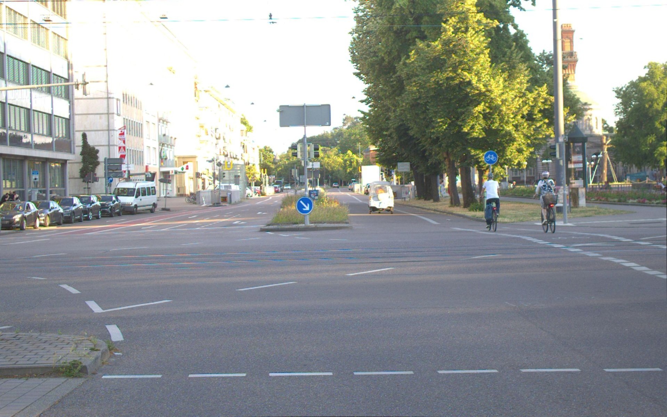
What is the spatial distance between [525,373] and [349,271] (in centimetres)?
1075

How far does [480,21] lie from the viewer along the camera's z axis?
59253 millimetres

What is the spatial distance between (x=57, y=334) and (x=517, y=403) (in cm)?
550

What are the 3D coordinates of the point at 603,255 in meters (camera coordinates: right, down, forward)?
(5.21, 0.97, 22.80)

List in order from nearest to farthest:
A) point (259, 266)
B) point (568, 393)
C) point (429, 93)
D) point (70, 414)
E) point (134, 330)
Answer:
point (70, 414) → point (568, 393) → point (134, 330) → point (259, 266) → point (429, 93)

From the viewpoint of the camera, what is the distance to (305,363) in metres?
10.7

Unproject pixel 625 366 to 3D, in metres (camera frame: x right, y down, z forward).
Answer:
(2.58, 1.41, 10.45)

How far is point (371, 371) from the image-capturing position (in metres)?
10.2

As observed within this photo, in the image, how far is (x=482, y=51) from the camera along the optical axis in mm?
58555

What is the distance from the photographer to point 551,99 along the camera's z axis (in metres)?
60.6

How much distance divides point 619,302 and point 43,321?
733cm

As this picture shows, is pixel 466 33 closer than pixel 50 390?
No

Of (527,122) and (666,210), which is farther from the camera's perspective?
(527,122)

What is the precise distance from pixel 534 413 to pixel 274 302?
785 centimetres

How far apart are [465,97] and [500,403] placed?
51695 mm

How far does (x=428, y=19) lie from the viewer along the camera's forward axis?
68.6 meters

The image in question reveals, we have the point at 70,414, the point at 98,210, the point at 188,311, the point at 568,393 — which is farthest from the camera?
the point at 98,210

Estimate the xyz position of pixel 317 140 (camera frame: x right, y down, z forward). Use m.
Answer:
(-0.53, -2.44, 46.12)

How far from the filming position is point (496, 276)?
19.3 m

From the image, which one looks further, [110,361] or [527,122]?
[527,122]

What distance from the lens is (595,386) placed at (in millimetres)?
9375

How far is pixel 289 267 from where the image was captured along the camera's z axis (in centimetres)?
2218

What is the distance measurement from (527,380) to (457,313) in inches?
188
